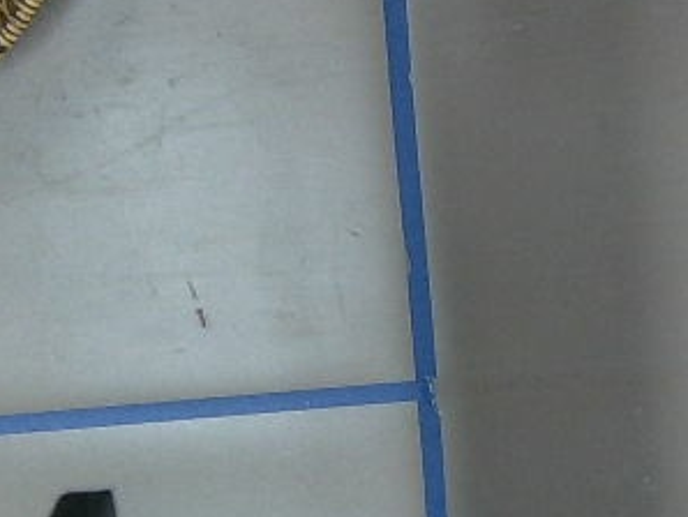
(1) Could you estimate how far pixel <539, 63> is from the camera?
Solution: approximately 46.6 cm
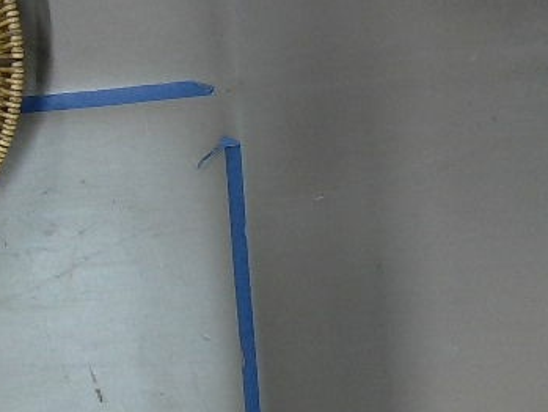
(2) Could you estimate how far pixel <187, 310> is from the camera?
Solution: approximately 47.6 cm
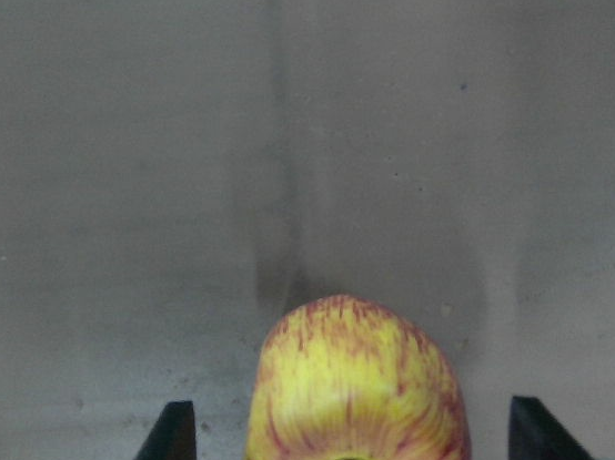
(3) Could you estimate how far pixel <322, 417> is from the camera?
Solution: approximately 12.2 cm
